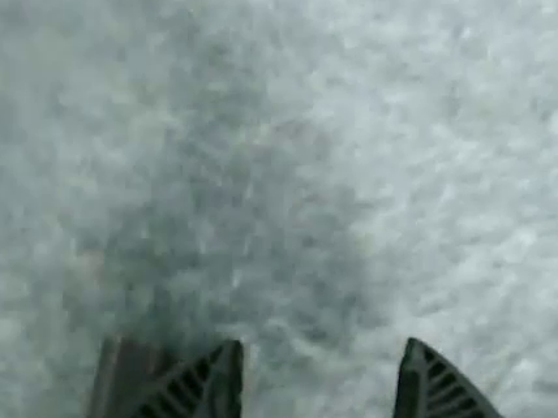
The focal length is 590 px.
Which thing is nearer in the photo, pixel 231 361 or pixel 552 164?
pixel 231 361

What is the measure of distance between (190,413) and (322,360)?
0.200 ft

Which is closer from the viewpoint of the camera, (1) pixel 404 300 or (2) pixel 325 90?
(1) pixel 404 300

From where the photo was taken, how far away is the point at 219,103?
0.187 m

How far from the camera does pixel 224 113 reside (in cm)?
18.6

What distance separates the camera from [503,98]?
7.19 inches

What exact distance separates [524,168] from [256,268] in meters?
0.085

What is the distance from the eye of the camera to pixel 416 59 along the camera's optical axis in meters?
0.189

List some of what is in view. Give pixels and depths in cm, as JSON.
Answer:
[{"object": "dark sleeve", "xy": [121, 373], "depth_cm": 14.8}]

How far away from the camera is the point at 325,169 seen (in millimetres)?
177

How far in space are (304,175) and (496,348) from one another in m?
0.073

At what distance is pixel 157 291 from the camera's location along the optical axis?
0.550ft

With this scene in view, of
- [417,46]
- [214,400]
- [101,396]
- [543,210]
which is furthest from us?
[417,46]

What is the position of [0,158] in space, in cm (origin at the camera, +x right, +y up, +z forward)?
(-8.6, 1.5, 18.5)

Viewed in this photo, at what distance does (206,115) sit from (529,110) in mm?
99

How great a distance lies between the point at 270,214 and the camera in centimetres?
17.3

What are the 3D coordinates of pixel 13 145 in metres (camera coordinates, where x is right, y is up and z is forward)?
(-0.082, 0.020, 0.186)

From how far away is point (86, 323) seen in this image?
0.166 meters
